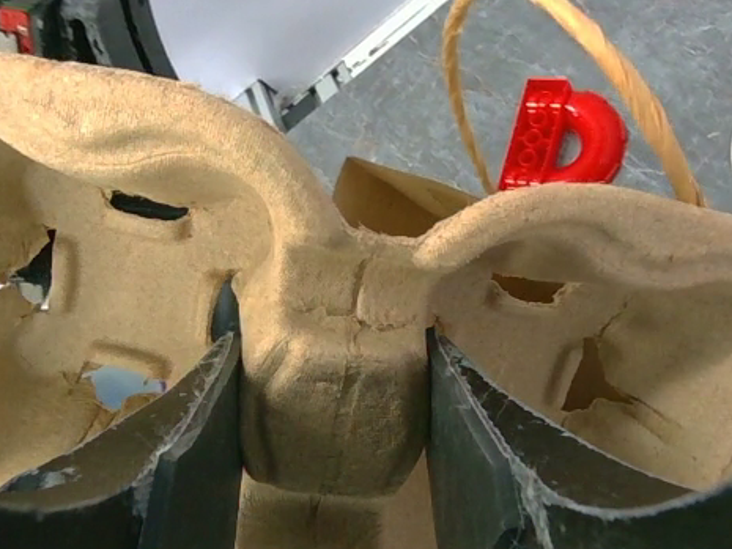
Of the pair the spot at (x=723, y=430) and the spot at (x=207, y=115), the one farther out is the spot at (x=723, y=430).
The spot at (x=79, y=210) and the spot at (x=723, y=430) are 0.155 m apart.
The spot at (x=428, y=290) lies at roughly 0.129 m from the camera.
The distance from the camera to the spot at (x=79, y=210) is 0.154 m.
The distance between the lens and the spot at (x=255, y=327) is 0.132 m.
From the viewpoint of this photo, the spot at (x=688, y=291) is 0.151 m away.
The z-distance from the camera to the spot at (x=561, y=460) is 0.082 m.
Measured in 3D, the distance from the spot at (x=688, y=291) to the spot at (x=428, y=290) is 0.063 m.
